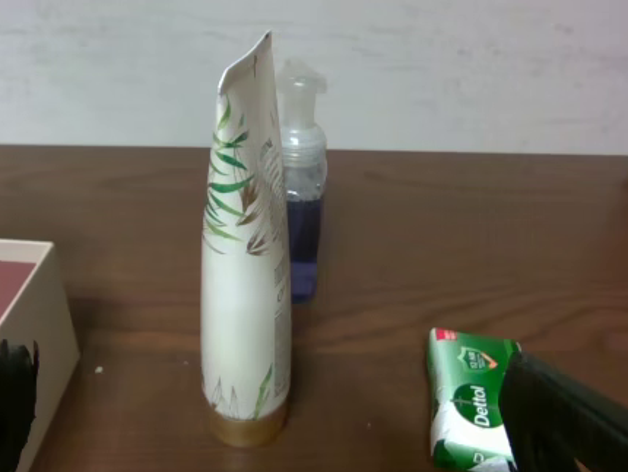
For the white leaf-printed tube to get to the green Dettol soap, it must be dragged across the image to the right.
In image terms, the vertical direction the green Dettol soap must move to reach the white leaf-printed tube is up.
